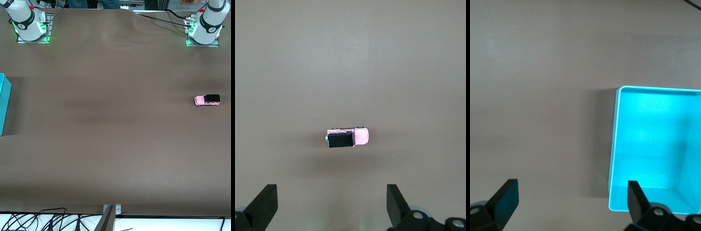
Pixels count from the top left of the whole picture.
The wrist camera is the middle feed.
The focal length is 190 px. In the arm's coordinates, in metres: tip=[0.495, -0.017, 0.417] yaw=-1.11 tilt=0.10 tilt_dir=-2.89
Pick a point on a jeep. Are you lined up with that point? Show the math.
Jeep: at (347, 137)
Where the gripper would land: (343, 112)
Error right in the picture ≈ 0.011 m
Error up in the picture ≈ -0.066 m
Picture right, in the arm's axes = (cos(yaw), sin(yaw)) = (cos(-1.11), sin(-1.11)) = (0.445, -0.896)
Picture up, in the arm's axes = (-sin(yaw), cos(yaw)) = (0.896, 0.445)
Move = error right · picture right + error up · picture up = 0.011 · (0.445, -0.896) + (-0.066) · (0.896, 0.445) = (-0.054, -0.039) m
New position = tip + move = (0.495, -0.017) + (-0.054, -0.039) = (0.441, -0.056) m
Length of the move = √((-0.054)² + (-0.039)²) = 0.067 m
Lined up (within 0.02 m)? 0.067 ≥ 0.02, so no
